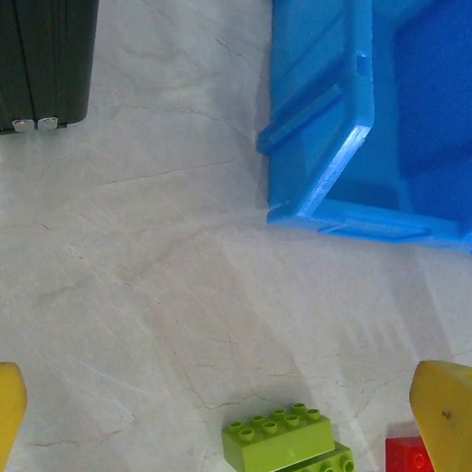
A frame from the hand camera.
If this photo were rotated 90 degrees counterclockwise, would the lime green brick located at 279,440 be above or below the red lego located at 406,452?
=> below
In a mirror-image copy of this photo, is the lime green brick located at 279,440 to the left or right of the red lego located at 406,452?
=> right
